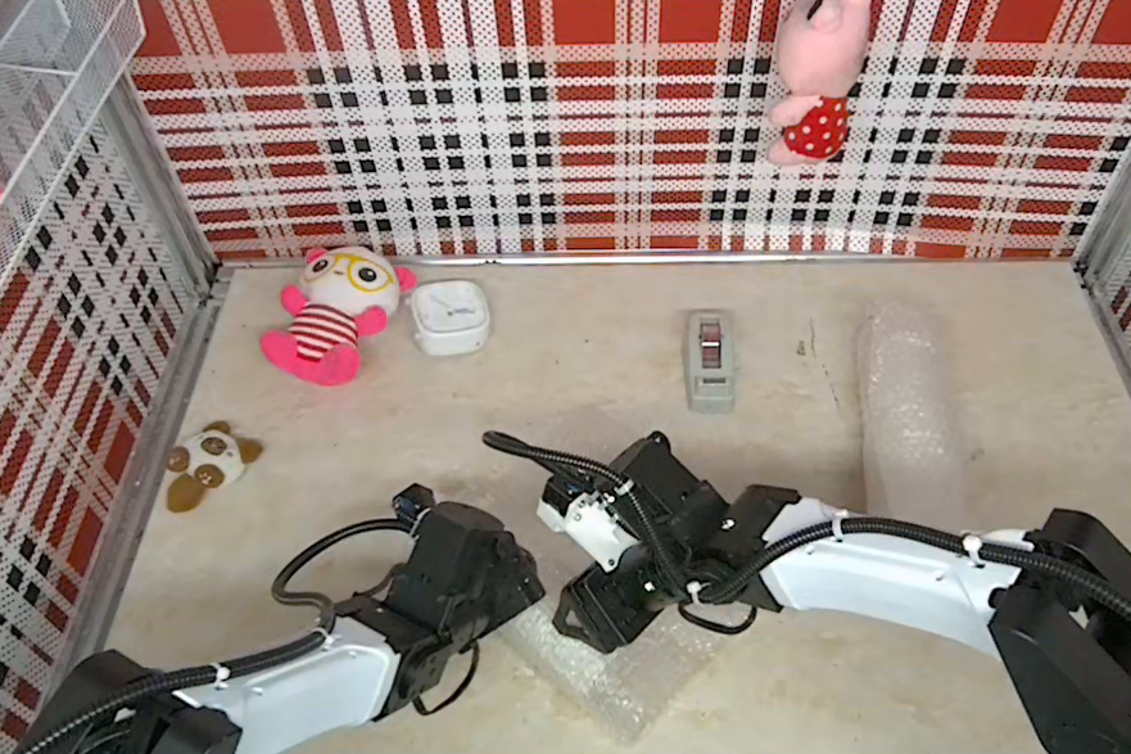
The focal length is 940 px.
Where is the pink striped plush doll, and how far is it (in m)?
(344, 296), 1.118 m
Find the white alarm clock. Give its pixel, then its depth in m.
(451, 316), 1.142 m
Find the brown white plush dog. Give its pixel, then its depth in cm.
(213, 456), 101.4 cm
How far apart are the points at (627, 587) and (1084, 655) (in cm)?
37.4
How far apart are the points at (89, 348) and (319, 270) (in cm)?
25.9
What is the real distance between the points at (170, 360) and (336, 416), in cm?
28.2
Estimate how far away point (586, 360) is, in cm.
114.2
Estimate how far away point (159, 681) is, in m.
0.472
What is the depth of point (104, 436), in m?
1.057
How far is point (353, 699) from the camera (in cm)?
62.3
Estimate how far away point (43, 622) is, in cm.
93.7
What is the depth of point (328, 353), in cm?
107.5
